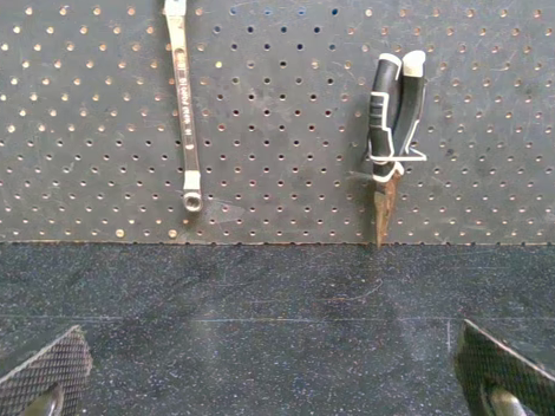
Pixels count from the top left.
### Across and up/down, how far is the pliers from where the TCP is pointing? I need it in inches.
Right 4 inches; up 1 inch

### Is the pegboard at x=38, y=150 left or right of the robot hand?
Left

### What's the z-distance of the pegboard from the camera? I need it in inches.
13 inches

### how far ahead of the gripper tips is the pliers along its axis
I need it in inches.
10 inches

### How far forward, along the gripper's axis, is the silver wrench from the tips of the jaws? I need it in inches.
9 inches

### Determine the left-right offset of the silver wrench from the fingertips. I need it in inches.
Left 3 inches

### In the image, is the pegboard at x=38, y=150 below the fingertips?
No

